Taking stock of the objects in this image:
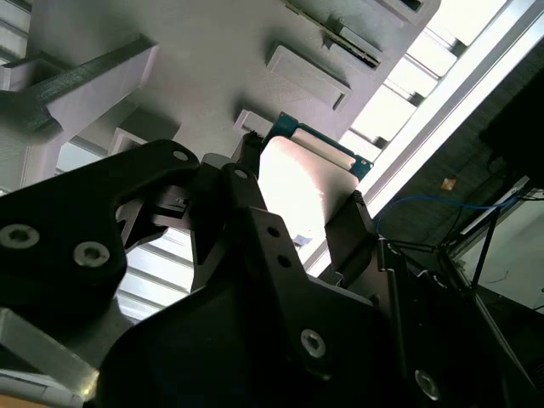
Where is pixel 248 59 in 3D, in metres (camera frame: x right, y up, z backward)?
(-0.015, 0.095, -0.222)

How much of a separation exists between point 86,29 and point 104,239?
20.6 cm

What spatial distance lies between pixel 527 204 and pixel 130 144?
1.318 m

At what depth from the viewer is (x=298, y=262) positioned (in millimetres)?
83

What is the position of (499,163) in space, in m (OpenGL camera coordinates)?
(0.818, 0.140, -1.194)

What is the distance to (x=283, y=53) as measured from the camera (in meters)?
0.209

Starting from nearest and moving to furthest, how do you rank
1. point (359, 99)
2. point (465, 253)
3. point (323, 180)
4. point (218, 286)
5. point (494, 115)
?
point (218, 286)
point (323, 180)
point (359, 99)
point (494, 115)
point (465, 253)

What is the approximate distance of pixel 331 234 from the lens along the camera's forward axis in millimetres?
152

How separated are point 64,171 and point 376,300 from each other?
0.281 meters

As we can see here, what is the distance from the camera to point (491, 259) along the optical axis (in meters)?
1.271

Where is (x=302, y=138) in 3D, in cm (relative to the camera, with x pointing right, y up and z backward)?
(1.3, 2.7, -14.0)

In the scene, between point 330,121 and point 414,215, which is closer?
point 330,121

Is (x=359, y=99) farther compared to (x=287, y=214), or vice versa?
(x=359, y=99)

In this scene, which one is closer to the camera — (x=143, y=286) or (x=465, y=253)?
(x=143, y=286)

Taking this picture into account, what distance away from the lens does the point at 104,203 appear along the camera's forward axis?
3.07 inches

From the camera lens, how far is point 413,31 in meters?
0.210

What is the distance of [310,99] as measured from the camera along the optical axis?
235mm

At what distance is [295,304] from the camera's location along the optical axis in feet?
0.229

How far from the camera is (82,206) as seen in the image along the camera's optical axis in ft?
0.243

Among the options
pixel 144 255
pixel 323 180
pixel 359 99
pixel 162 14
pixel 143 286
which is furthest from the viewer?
pixel 143 286

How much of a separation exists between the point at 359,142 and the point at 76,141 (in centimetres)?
22.4

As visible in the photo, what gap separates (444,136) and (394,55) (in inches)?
3.10

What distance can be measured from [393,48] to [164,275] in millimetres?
292
